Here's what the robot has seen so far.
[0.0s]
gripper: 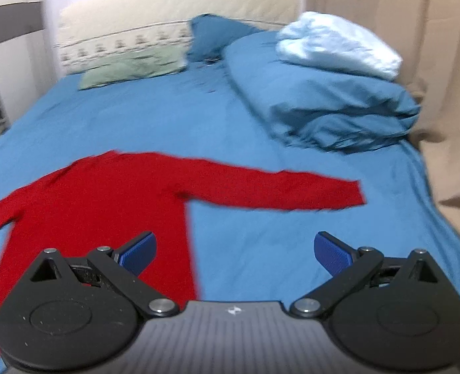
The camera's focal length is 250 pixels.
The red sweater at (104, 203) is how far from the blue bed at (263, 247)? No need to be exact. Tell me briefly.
Roughly 37cm.
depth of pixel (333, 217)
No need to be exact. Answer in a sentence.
It's about 49cm away.
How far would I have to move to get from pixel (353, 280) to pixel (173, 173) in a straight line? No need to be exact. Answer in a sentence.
It's about 56cm.
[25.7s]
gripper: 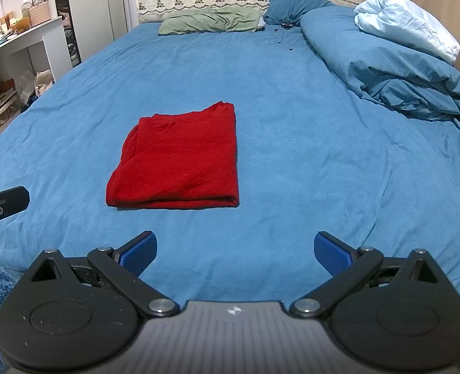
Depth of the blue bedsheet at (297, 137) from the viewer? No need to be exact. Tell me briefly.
Around 57cm.
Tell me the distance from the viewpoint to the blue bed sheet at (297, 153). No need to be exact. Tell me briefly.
Somewhere near 52cm.
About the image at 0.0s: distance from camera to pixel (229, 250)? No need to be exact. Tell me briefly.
Roughly 45cm.
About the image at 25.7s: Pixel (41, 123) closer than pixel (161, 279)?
nope
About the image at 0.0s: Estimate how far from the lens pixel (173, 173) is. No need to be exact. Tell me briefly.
Estimated at 59cm.
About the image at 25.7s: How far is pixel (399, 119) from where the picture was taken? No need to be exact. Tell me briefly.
About 60cm from the camera.
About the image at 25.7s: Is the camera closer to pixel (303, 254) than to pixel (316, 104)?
yep
